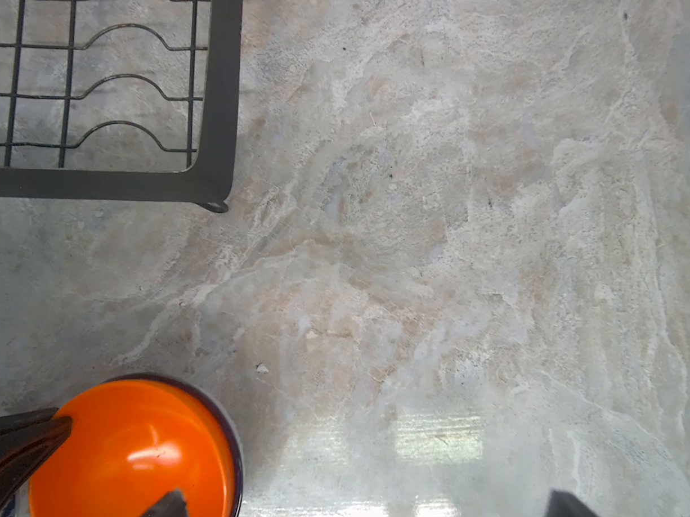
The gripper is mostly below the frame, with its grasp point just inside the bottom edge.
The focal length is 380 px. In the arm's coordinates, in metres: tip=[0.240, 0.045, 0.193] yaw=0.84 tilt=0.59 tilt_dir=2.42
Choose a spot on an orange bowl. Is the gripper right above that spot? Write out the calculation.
Orange bowl: at (151, 441)
Going straight down, the gripper lands at: (364, 403)
Error right in the image ~ -0.133 m
Error up in the image ~ -0.017 m
Image right, in the arm's axes = (cos(yaw), sin(yaw)) = (cos(0.84), sin(0.84)) = (0.667, 0.745)
Image up, in the arm's axes = (-sin(yaw), cos(yaw)) = (-0.745, 0.667)
Move = error right * image right + error up * image up = -0.133 * (0.667, 0.745) + (-0.017) * (-0.745, 0.667) = (-0.076, -0.110) m
Target = tip + move = (0.240, 0.045) + (-0.076, -0.110) = (0.164, -0.065) m
Length of the move = sqrt((-0.076)**2 + (-0.110)**2) = 0.134 m
Lined up (within 0.02 m)? 0.134 >= 0.02, so no
